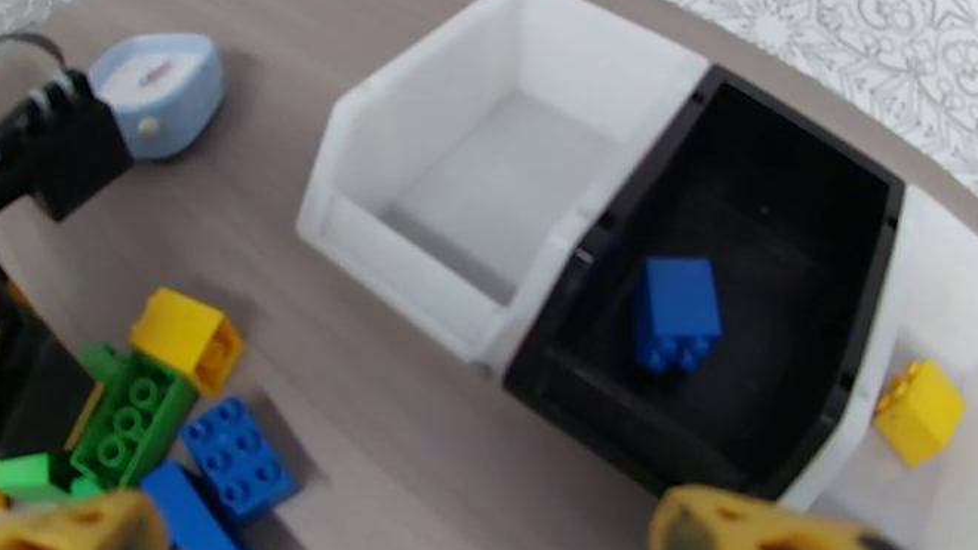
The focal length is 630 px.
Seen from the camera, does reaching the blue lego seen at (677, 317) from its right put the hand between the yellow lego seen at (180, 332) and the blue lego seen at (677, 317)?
no
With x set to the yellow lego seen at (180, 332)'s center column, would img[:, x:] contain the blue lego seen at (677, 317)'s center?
yes
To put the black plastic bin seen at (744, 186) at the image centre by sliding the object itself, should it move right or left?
left
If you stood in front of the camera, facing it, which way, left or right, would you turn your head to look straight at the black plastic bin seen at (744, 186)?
left
